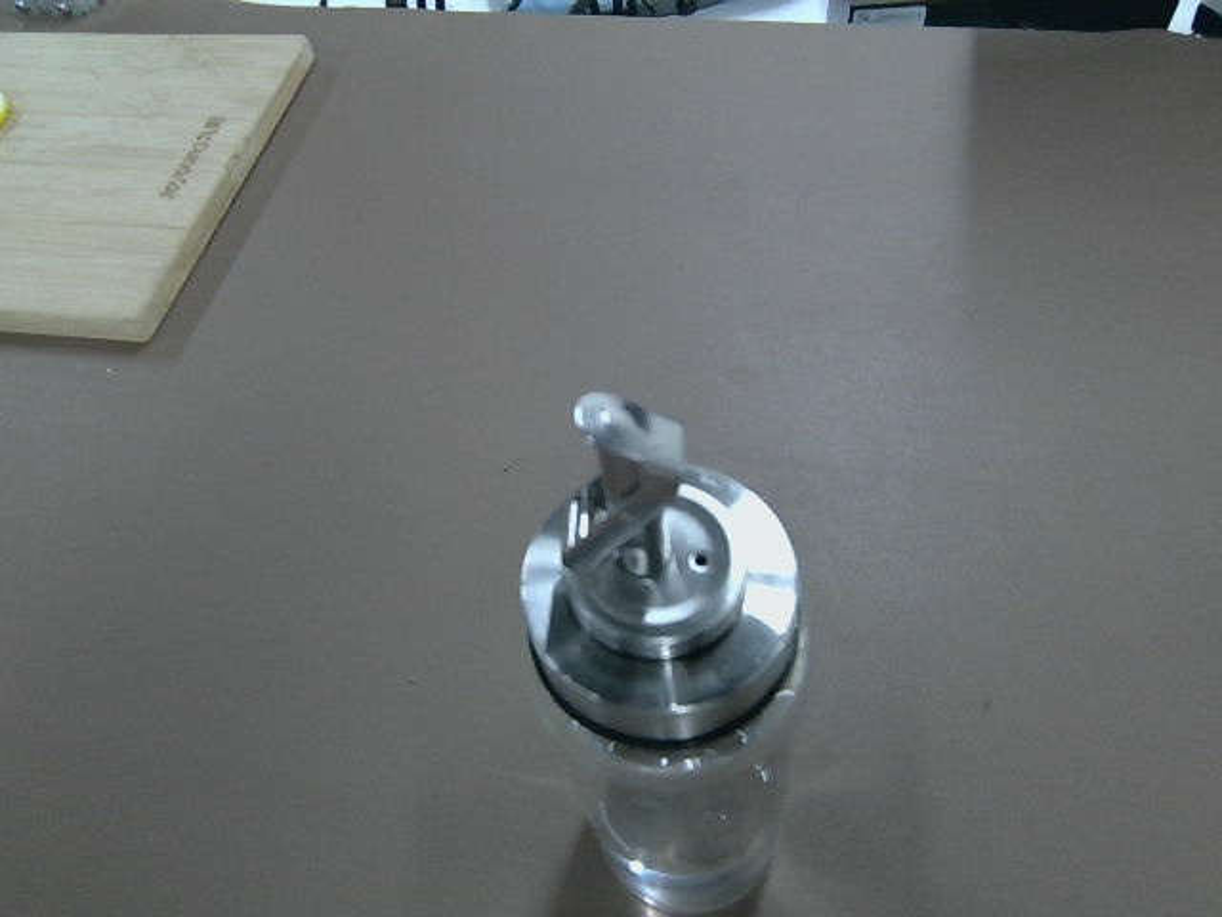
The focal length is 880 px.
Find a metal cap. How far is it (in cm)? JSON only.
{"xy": [659, 581], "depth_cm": 14.9}
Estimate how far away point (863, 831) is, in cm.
28.4
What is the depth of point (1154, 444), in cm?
35.6
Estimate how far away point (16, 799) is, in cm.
30.9
